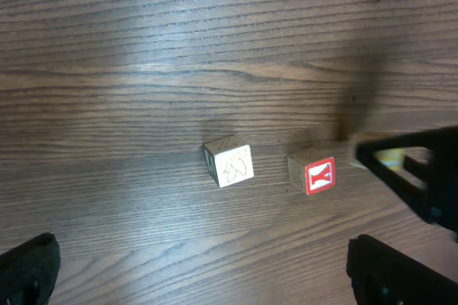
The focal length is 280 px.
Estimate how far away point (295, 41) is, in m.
0.238
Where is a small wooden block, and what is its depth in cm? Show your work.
Pixel: (312, 167)
Edge pixels: (289, 173), (334, 169)
Size in the image = sqrt((334 - 289)**2 + (173 - 169)**2) = 45 px
Actual size ~ 4.1 cm
Depth = focal length * actual size / size in the image = 280 * 4.1 / 45 = 25.5 cm
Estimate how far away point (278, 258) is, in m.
0.310
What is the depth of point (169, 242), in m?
0.266
